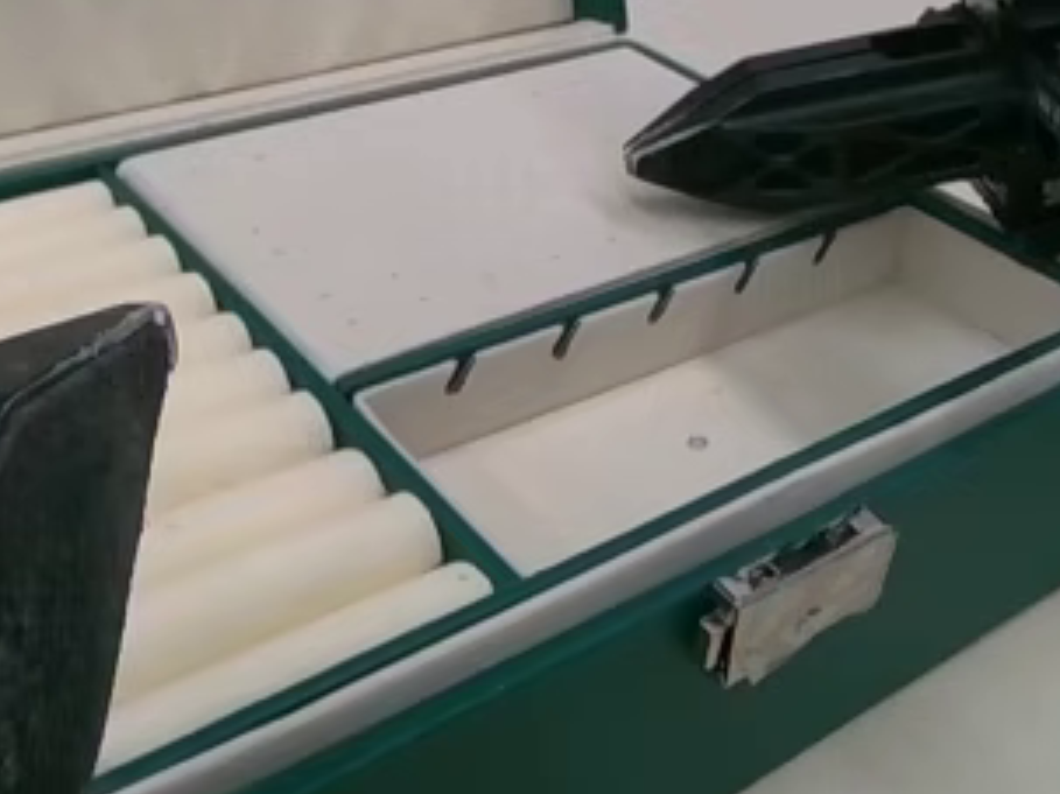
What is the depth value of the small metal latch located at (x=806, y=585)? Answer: Approximately 19.9 centimetres.
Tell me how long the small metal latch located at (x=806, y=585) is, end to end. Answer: Approximately 3.3 centimetres.
